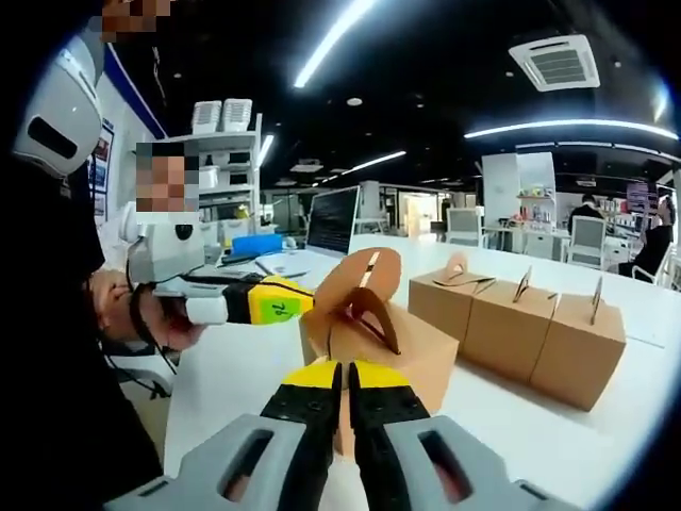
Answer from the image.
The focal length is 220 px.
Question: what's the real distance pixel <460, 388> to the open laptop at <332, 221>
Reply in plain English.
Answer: Looks like 27.9 inches.

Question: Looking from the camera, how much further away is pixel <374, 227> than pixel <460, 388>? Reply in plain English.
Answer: Around 205.4 inches, I think.

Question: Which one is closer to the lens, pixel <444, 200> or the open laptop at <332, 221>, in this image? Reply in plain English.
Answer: It looks like the open laptop at <332, 221> is nearer.

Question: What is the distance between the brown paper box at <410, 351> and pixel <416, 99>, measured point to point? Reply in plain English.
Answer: About 139.2 inches.

